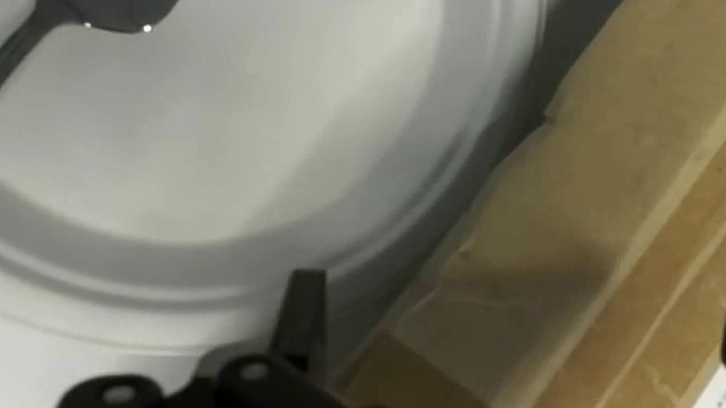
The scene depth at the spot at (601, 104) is 206 mm.
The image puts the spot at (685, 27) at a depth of 209 mm.
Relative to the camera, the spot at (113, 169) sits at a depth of 221 mm.
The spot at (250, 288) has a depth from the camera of 227 mm.
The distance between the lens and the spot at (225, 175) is 232 mm.
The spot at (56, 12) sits 212 mm from the camera.
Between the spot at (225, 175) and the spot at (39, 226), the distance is 54 mm.
